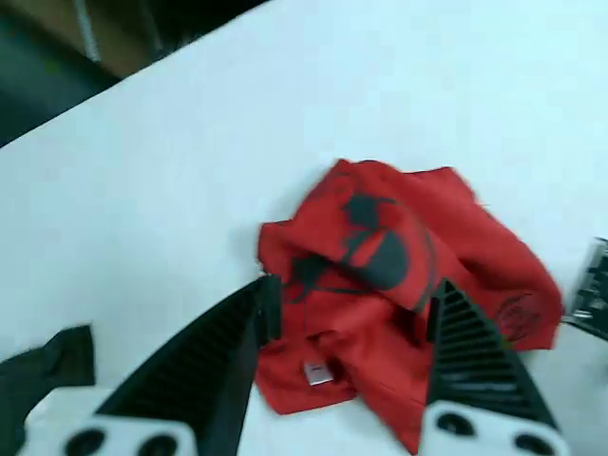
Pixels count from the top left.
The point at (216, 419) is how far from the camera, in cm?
Roughly 8.2 cm
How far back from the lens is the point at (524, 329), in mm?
Roughly 263 mm
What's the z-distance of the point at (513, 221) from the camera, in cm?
Roughly 30.2 cm
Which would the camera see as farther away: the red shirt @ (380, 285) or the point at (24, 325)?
The point at (24, 325)
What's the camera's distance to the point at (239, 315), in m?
Roughly 0.113 m
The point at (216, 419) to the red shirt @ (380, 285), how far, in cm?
Roughly 18.6 cm
